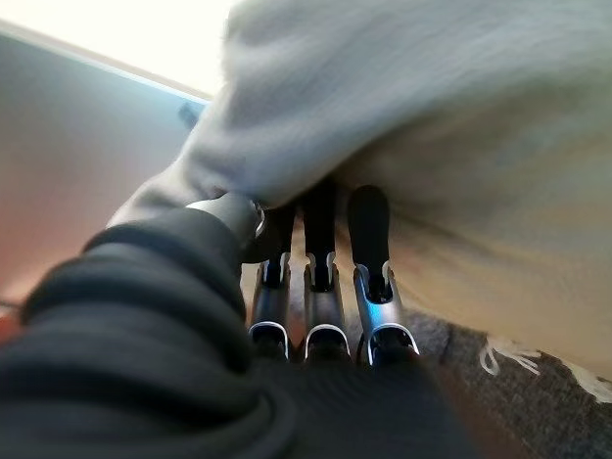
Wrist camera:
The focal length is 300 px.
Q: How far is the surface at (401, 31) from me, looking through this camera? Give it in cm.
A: 8.8 centimetres
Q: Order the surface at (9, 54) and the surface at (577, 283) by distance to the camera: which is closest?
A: the surface at (577, 283)
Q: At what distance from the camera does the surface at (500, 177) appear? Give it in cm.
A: 10.0 centimetres
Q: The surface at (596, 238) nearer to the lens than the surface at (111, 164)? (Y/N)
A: Y
